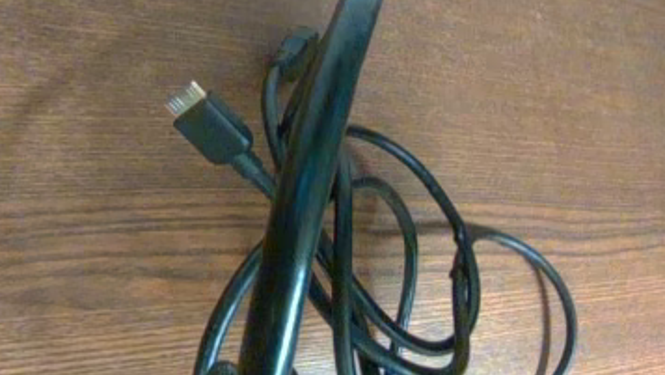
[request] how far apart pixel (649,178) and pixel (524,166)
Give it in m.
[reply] About 0.131 metres, straight-line.
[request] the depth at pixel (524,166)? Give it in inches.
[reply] The depth is 14.7 inches.
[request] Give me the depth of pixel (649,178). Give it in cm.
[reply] The depth is 44.7 centimetres.
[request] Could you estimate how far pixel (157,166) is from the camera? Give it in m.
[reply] About 0.242 metres.
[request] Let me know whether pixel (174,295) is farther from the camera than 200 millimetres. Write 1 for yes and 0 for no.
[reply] 1
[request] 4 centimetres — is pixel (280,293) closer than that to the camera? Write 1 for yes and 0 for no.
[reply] 0
